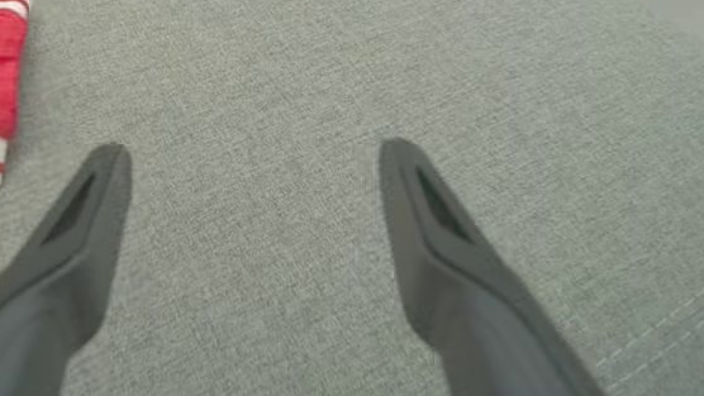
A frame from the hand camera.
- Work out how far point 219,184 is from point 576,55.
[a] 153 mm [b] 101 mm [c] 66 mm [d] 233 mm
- a
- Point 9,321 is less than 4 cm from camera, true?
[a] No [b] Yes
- a
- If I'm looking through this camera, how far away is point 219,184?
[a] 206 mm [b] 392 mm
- a
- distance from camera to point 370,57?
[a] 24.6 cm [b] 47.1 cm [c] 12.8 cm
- a
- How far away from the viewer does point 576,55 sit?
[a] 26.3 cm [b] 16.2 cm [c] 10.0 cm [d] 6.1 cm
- a
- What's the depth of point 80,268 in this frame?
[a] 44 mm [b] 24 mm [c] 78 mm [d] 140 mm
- c
